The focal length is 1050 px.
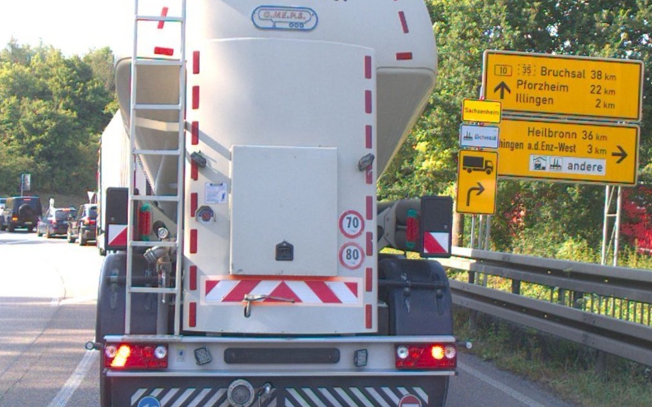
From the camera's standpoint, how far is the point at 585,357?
35.1ft

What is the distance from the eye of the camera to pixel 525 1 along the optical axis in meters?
24.0

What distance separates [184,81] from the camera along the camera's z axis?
7.36m

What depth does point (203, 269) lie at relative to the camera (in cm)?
716

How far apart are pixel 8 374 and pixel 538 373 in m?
5.19

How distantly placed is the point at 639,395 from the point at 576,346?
84.3 inches

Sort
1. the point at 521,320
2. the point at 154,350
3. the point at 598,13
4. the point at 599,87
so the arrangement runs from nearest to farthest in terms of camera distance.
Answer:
the point at 154,350 → the point at 521,320 → the point at 599,87 → the point at 598,13

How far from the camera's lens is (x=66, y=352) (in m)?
11.8

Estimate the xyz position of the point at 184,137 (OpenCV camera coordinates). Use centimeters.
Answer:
(-106, -47, 777)

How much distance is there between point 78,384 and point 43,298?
33.3 ft

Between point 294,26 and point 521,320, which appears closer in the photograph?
point 294,26

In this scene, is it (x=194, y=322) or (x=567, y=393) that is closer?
(x=194, y=322)

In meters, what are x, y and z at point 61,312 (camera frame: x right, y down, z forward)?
(-4.22, 1.66, 16.59)

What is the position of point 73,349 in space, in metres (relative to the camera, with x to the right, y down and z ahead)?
(-2.91, 1.60, 11.98)

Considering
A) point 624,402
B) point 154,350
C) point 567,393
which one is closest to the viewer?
point 154,350

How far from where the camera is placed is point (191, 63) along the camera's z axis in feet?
24.1

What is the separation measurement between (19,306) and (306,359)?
38.8 ft

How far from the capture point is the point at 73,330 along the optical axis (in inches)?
552

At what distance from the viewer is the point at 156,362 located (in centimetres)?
691

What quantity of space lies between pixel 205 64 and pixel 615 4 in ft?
66.8

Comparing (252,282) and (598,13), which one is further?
(598,13)

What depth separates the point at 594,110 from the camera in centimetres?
1798

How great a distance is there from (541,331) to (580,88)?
729 cm
